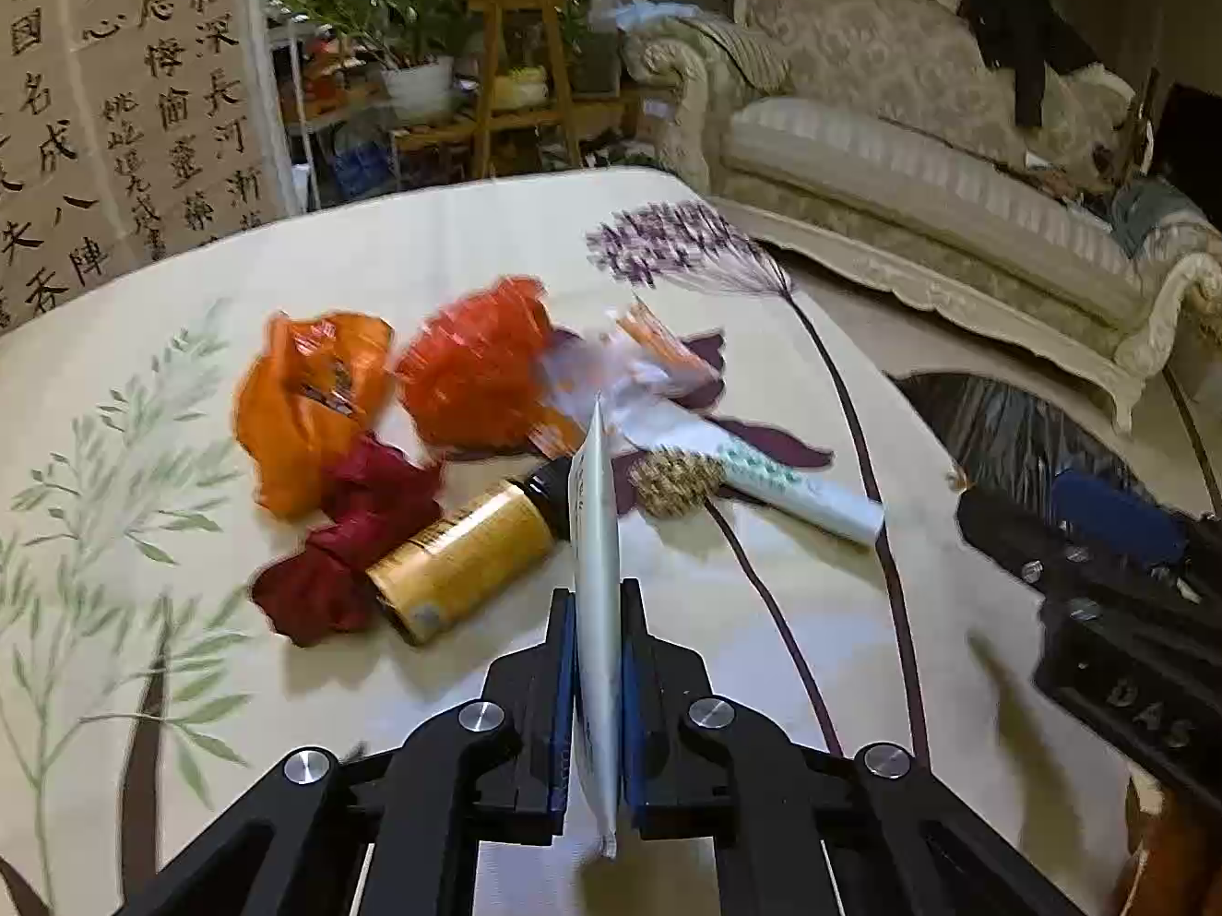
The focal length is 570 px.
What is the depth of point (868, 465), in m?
0.197
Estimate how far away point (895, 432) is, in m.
0.208
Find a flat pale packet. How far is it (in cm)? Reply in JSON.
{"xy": [599, 511], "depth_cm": 11.7}
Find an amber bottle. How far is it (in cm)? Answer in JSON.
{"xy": [468, 557], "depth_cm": 14.7}
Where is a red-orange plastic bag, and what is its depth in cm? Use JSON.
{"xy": [486, 373], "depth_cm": 17.8}
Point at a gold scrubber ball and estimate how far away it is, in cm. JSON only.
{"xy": [680, 483], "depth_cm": 17.5}
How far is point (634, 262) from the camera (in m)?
0.293
